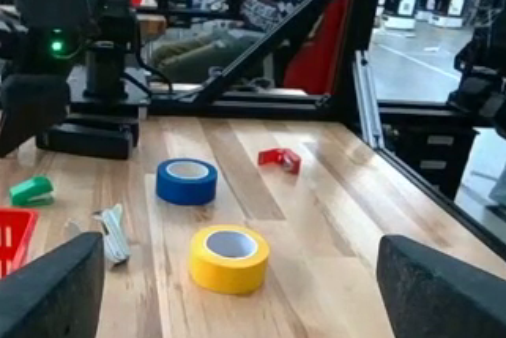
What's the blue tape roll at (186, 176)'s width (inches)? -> around 2.4 inches
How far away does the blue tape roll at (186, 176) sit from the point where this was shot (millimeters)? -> around 522 millimeters
